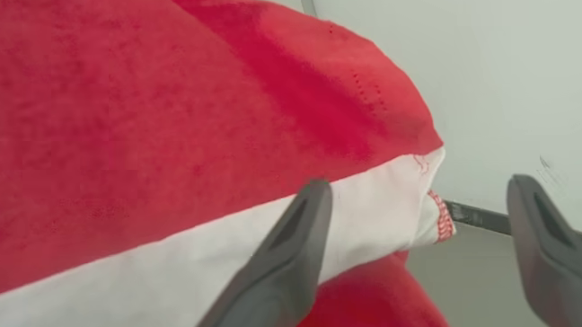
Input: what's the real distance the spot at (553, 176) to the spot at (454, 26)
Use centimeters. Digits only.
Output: 31.8
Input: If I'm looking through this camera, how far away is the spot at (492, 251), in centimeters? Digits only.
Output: 82.3
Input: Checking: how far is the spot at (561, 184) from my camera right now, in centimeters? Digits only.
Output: 71.3
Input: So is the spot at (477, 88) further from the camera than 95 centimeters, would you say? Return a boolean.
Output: False
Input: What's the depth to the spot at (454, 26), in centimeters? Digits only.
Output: 73.6
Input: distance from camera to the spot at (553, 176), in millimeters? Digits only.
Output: 717
